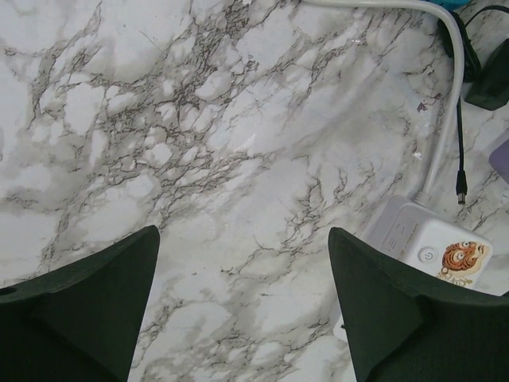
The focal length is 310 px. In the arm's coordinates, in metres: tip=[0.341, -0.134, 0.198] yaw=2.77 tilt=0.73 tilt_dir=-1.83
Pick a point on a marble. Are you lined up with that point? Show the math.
Marble: pixel (244, 126)
Where the gripper would land if lowered vertically: (268, 187)
Gap right in the image ≈ -0.023 m
Gap up in the image ≈ 0.063 m
Image right, in the arm's axes = (cos(yaw), sin(yaw)) = (cos(2.77), sin(2.77)) = (-0.932, 0.363)
Image up, in the arm's axes = (-sin(yaw), cos(yaw)) = (-0.363, -0.932)
Move = gap right · image right + gap up · image up = -0.023 · (-0.932, 0.363) + 0.063 · (-0.363, -0.932) = (-0.001, -0.067) m
Target = tip + move = (0.341, -0.134) + (-0.001, -0.067) = (0.340, -0.201) m
Length of the move = √((-0.001)² + (-0.067)²) = 0.067 m
Lined up (within 0.02 m)? 0.067 ≥ 0.02, so no
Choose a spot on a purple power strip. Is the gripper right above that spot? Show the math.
Purple power strip: pixel (497, 154)
Where the gripper would land if lowered vertically: (268, 187)
Gap right in the image ≈ 0.220 m
Gap up in the image ≈ 0.034 m
Image right, in the arm's axes = (cos(yaw), sin(yaw)) = (cos(2.77), sin(2.77)) = (-0.932, 0.363)
Image up, in the arm's axes = (-sin(yaw), cos(yaw)) = (-0.363, -0.932)
Move = gap right · image right + gap up · image up = 0.220 · (-0.932, 0.363) + 0.034 · (-0.363, -0.932) = (-0.217, 0.048) m
Target = tip + move = (0.341, -0.134) + (-0.217, 0.048) = (0.124, -0.086) m
Length of the move = √((-0.217)² + 0.048²) = 0.222 m
Lined up (within 0.02 m)? 0.222 ≥ 0.02, so no
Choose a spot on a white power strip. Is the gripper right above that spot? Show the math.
White power strip: pixel (406, 231)
Where the gripper would land if lowered vertically: (268, 187)
Gap right in the image ≈ 0.119 m
Gap up in the image ≈ -0.027 m
Image right, in the arm's axes = (cos(yaw), sin(yaw)) = (cos(2.77), sin(2.77)) = (-0.932, 0.363)
Image up, in the arm's axes = (-sin(yaw), cos(yaw)) = (-0.363, -0.932)
Move = gap right · image right + gap up · image up = 0.119 · (-0.932, 0.363) + (-0.027) · (-0.363, -0.932) = (-0.101, 0.068) m
Target = tip + move = (0.341, -0.134) + (-0.101, 0.068) = (0.240, -0.066) m
Length of the move = √((-0.101)² + 0.068²) = 0.122 m
Lined up (within 0.02 m)? 0.122 ≥ 0.02, so no
